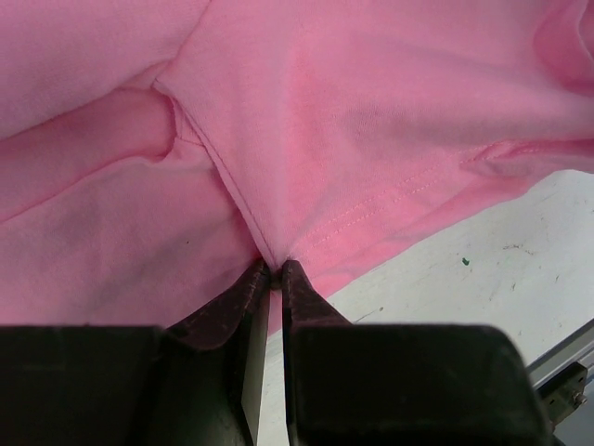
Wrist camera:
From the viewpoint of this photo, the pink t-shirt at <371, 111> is 14 centimetres away.
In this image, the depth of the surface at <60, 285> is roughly 12 centimetres.
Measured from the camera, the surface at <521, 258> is 24 centimetres away.
